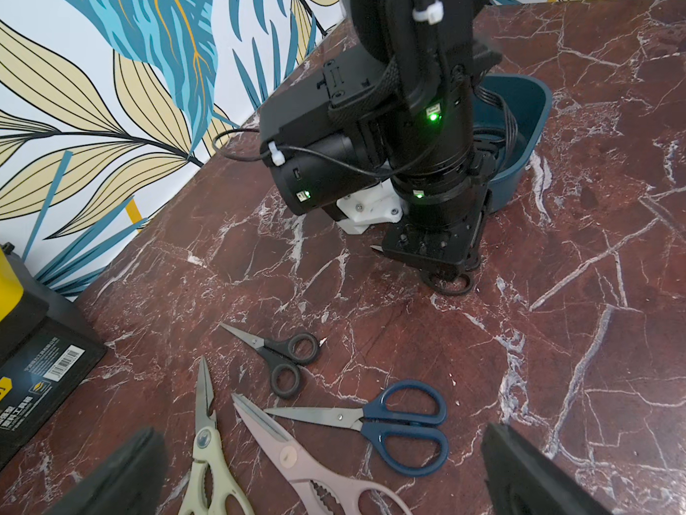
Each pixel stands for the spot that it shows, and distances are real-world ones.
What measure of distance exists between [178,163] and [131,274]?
0.719ft

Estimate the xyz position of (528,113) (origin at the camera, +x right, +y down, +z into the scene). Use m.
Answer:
(0.210, -0.155, 0.391)

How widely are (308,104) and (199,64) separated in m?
0.528

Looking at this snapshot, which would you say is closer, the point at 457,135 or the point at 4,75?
the point at 457,135

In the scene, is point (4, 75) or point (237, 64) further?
point (237, 64)

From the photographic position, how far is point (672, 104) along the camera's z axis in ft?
1.265

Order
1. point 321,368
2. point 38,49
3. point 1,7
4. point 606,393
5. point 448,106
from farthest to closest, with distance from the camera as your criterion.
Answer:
point 38,49
point 1,7
point 321,368
point 606,393
point 448,106

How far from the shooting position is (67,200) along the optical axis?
485 mm

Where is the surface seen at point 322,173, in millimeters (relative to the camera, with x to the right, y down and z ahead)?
(-13, -48, 201)

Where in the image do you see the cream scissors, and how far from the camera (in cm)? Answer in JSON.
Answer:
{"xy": [205, 467], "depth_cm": 30.8}

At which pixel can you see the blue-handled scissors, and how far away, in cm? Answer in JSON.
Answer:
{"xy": [394, 427], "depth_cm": 28.2}

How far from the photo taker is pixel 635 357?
0.272 meters

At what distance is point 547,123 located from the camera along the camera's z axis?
42.3 centimetres

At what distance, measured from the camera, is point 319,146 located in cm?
19.7

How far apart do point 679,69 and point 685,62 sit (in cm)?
1.4

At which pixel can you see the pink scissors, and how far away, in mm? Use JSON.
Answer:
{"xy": [306, 463], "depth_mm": 287}

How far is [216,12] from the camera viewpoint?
22.88 inches

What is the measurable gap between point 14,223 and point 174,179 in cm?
24.1

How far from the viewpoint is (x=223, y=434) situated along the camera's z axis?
32.7 cm

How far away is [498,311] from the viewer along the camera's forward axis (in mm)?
319
